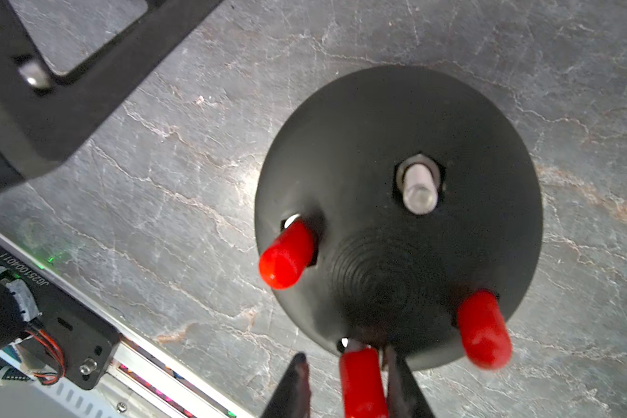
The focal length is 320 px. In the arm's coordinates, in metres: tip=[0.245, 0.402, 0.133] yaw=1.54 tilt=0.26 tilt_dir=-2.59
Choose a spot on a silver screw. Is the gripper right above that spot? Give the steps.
Silver screw: at (33, 71)
Where the gripper would land: (346, 374)
Offset right in the image ≈ -0.078 m
Offset up in the image ≈ 0.081 m
Image right, in the arm's axes = (cos(yaw), sin(yaw)) = (cos(1.54), sin(1.54)) = (0.031, 1.000)
Image up, in the arm's axes = (-sin(yaw), cos(yaw)) = (-1.000, 0.031)
Move = offset right × image right + offset up × image up = -0.078 × (0.031, 1.000) + 0.081 × (-1.000, 0.031) = (-0.083, -0.075) m
New position = tip + move = (0.245, 0.402) + (-0.083, -0.075) = (0.162, 0.327) m
Length of the move = √((-0.083)² + (-0.075)²) = 0.112 m
Lined up (within 0.02 m)? 0.112 ≥ 0.02, so no
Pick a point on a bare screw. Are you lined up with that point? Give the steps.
Bare screw: at (89, 365)
Where the gripper would land: (346, 374)
Offset right in the image ≈ -0.240 m
Offset up in the image ≈ -0.129 m, after correcting for the viewing angle (in raw pixels, the point is above the landing spot)
Image right, in the arm's axes = (cos(yaw), sin(yaw)) = (cos(1.54), sin(1.54)) = (0.031, 1.000)
Image up, in the arm's axes = (-sin(yaw), cos(yaw)) = (-1.000, 0.031)
Move = offset right × image right + offset up × image up = -0.240 × (0.031, 1.000) + (-0.129) × (-1.000, 0.031) = (0.122, -0.244) m
New position = tip + move = (0.245, 0.402) + (0.122, -0.244) = (0.367, 0.158) m
Length of the move = √(0.122² + (-0.244)²) = 0.273 m
Lined up (within 0.02 m)? 0.273 ≥ 0.02, so no
